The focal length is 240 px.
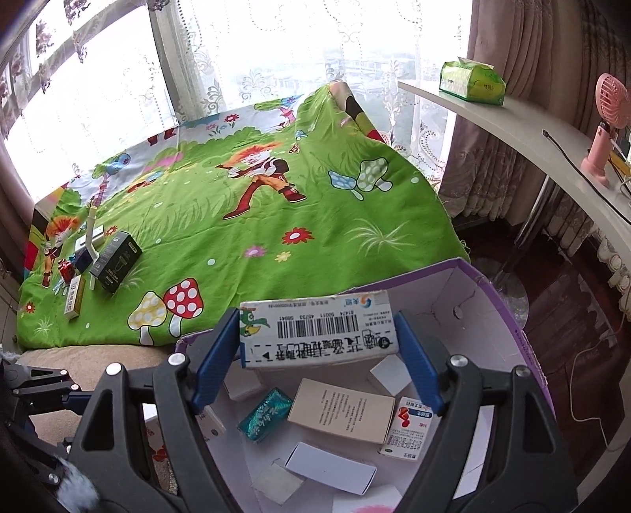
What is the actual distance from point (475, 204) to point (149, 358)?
1153 mm

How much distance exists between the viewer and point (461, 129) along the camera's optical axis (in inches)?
27.11

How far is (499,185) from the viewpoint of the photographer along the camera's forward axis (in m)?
0.82

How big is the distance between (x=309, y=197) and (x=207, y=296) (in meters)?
0.19

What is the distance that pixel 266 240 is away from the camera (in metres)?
0.28

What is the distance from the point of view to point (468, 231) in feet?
3.29

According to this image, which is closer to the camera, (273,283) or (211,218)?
(273,283)

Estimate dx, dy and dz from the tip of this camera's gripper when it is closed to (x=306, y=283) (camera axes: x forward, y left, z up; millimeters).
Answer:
(101, 14, 0)

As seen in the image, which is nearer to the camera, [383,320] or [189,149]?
[383,320]

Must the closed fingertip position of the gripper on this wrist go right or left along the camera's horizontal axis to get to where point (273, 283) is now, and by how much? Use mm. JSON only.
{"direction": "left", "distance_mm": 47}

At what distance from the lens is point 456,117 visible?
2.187 ft

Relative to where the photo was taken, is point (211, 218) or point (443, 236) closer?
point (443, 236)

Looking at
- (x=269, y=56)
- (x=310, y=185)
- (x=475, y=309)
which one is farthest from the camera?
(x=269, y=56)

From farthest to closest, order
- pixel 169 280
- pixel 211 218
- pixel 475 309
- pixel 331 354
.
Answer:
pixel 211 218 → pixel 169 280 → pixel 475 309 → pixel 331 354

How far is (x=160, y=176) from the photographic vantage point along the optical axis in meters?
0.48

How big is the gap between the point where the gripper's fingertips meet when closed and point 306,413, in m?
0.14

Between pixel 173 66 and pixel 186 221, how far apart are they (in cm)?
53.3

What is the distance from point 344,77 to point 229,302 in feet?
2.00

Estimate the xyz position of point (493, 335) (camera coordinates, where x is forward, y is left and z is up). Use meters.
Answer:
(0.189, -0.178, -0.093)

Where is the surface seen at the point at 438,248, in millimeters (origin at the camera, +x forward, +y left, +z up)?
(244, -131, -3)

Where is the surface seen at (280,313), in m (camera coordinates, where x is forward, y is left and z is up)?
(0.106, 0.018, -0.031)

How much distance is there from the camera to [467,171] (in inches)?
31.38

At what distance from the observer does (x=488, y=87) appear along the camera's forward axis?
0.33 meters

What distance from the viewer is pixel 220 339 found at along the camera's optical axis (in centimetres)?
8.5

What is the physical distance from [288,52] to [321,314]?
70.6 cm

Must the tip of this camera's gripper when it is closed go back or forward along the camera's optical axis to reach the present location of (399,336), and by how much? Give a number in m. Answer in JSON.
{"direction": "back", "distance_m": 0.027}

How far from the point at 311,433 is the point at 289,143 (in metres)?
0.50
